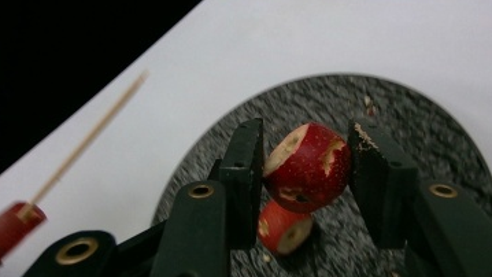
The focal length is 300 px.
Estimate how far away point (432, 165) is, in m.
0.161
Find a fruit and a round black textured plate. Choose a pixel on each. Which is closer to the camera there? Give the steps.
Fruit: pixel (307, 163), depth ≈ 9.0 cm
Round black textured plate: pixel (337, 262), depth ≈ 15.6 cm
Compare the depths: 9.0 < 15.6
Closer to the camera: fruit
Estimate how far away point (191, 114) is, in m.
0.320
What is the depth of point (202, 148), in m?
0.241
